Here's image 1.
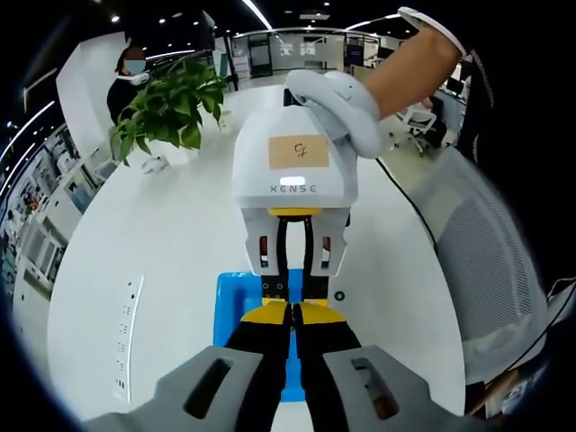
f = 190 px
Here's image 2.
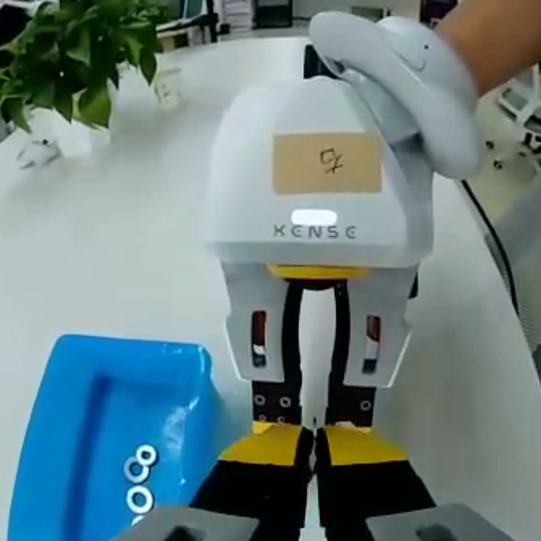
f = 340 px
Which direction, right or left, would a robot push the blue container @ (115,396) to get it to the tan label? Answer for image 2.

Right.

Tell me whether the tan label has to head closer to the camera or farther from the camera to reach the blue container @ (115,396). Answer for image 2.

Farther.

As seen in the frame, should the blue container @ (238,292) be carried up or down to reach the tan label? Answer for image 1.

Up.

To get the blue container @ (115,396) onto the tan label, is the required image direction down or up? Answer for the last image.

Up.

